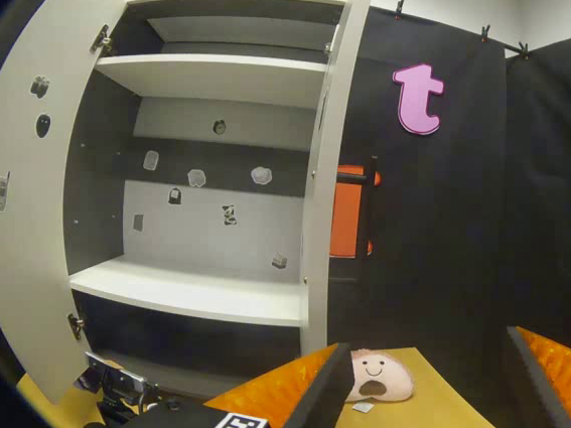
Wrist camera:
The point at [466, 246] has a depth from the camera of 96.8 cm.
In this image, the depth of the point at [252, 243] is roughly 81.5 cm.
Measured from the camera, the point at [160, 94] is 73.4 cm away.
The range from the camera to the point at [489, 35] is 97.4 cm.
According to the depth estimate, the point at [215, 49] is 76.6 cm from the camera.
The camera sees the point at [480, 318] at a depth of 99.0 cm.
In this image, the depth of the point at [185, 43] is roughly 76.3 cm.
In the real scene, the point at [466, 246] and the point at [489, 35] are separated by 104.9 cm, point to point.
